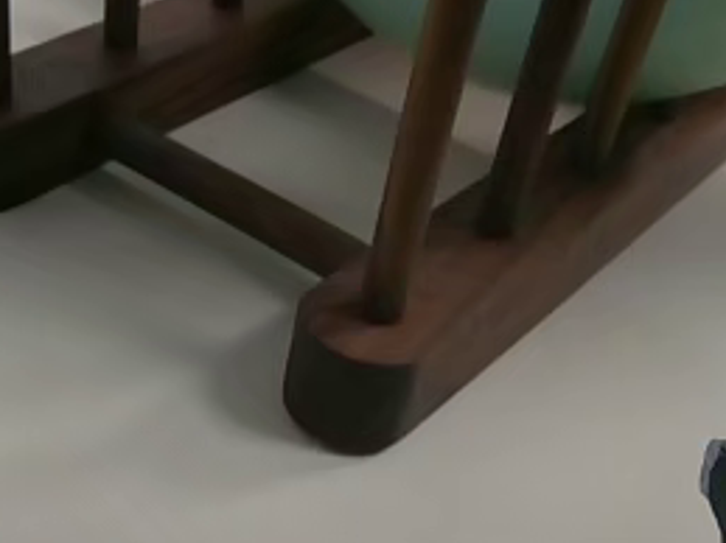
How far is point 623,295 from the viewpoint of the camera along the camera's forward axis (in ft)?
0.800

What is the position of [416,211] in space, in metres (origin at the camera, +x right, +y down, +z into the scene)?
(0.008, -0.009, 0.176)

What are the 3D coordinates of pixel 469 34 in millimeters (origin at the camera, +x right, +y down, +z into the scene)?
(14, -33, 162)

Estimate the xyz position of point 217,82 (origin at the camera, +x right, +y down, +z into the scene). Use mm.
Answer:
(-36, -46, 276)

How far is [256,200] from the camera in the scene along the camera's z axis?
22.0cm

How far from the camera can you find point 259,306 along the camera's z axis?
21.5 cm

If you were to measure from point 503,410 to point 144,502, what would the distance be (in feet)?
0.232

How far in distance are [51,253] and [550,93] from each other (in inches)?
3.88

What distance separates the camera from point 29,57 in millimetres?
243

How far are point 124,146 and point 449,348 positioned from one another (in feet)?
0.282

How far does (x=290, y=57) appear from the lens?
0.298 meters

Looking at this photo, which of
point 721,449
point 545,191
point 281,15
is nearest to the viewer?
point 721,449

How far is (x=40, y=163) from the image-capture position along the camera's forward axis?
229 mm

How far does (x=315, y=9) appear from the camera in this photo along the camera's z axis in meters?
0.300

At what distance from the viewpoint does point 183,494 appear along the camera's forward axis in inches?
6.77

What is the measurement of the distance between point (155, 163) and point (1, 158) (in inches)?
1.23

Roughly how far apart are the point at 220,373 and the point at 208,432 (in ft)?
0.050

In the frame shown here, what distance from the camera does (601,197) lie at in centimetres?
23.8

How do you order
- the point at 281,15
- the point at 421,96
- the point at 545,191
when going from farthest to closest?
the point at 281,15 > the point at 545,191 > the point at 421,96

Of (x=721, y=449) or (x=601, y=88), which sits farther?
(x=601, y=88)

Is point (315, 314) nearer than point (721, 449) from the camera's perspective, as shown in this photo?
No

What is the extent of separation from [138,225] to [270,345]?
0.147 feet
